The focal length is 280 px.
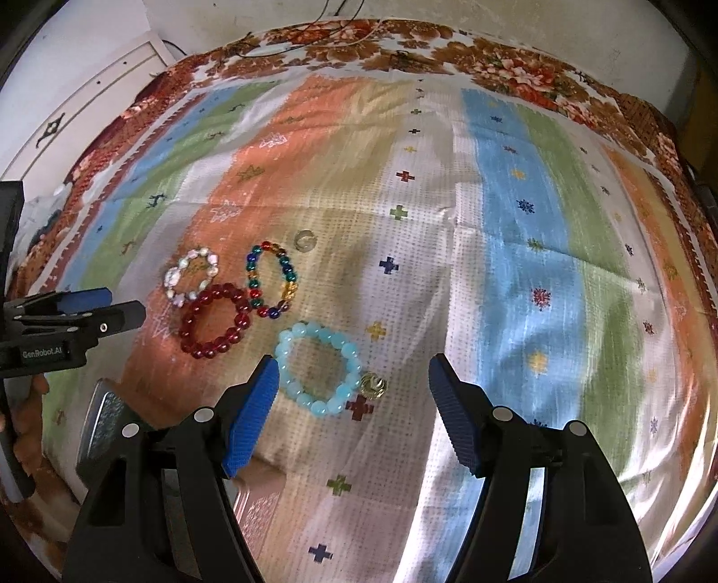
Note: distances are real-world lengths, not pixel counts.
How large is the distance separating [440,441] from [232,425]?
0.466 feet

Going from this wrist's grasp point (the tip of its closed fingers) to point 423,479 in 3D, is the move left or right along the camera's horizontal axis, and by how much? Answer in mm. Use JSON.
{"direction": "right", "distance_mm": 41}

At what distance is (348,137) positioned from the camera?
32.0 cm

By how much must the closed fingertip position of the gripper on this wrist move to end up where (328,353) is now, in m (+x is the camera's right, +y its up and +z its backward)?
(-0.023, -0.007, -0.069)

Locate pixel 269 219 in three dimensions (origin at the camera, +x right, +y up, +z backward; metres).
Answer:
(-0.088, 0.075, -0.260)

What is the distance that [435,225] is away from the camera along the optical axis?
0.239 m

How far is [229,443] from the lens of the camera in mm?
67

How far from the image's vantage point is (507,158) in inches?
11.50

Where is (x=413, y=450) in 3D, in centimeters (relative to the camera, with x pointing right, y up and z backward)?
(3.6, -10.2, -15.7)

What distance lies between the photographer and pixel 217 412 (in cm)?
7.7

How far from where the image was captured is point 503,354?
0.190 meters

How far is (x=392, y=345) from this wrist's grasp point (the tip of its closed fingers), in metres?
0.072

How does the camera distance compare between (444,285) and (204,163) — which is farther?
(204,163)

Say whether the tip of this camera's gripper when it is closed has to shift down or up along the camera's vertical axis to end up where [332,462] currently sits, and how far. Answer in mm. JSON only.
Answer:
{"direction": "down", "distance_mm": 77}

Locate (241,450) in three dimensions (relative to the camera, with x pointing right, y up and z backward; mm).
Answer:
(-37, -50, -71)

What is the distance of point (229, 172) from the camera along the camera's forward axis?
11.98 inches

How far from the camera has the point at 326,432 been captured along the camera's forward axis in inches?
6.77

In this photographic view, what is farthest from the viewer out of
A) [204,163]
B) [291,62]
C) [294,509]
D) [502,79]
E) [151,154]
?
[291,62]

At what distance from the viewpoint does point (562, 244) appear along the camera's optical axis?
231 millimetres

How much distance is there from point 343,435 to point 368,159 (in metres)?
0.280

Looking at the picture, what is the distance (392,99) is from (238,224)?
327 millimetres

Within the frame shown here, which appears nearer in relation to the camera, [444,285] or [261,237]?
[444,285]

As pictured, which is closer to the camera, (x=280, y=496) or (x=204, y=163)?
(x=280, y=496)

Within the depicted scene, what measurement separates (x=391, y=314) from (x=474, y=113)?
38.3 cm

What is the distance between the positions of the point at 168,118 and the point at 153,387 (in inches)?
24.93

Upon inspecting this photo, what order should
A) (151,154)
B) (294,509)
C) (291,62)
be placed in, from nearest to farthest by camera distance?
1. (294,509)
2. (151,154)
3. (291,62)

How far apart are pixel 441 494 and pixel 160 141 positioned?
0.685m
